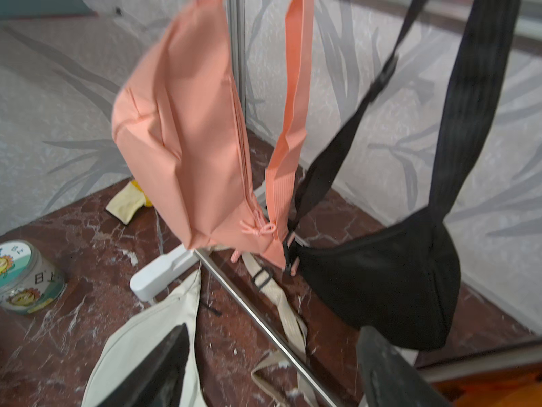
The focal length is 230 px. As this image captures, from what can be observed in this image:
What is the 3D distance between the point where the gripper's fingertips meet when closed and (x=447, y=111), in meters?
0.154

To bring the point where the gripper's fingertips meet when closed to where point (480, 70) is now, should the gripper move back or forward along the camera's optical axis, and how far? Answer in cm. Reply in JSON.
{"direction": "forward", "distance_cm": 2.3}

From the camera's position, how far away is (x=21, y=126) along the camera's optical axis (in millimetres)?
455

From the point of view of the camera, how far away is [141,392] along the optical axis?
0.203 feet

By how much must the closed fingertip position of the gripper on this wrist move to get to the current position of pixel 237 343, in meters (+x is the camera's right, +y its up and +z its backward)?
(-0.057, -0.165, -0.282)

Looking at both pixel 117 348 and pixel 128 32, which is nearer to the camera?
pixel 117 348

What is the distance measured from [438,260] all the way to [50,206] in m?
0.780

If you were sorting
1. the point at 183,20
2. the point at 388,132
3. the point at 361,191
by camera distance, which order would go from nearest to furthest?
the point at 183,20
the point at 388,132
the point at 361,191

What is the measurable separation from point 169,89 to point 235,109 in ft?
0.207

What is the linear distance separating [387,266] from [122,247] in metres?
0.486

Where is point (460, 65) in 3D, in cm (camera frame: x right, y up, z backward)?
(10.3, 6.9, -12.4)

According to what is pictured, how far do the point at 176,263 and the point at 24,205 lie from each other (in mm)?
418

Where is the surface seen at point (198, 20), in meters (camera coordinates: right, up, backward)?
(-0.058, 0.137, -0.185)

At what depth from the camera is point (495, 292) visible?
0.471 meters

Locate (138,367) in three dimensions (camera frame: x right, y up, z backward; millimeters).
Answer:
(-41, -47, -71)

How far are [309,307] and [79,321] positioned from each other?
15.47 inches

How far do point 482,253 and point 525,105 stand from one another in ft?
0.883

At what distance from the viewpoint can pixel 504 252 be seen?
1.414 ft

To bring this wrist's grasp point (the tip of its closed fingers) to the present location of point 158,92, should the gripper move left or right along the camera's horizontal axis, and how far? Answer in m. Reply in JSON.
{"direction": "left", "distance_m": 0.100}

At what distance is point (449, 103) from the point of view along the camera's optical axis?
0.136m

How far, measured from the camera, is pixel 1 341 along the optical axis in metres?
0.356

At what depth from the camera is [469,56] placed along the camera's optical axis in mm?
118

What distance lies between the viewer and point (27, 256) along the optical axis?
1.161 feet

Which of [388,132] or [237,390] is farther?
[388,132]

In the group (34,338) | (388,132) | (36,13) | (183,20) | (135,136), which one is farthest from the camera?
(388,132)

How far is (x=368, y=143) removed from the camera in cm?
53.3

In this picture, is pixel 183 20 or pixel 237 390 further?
pixel 237 390
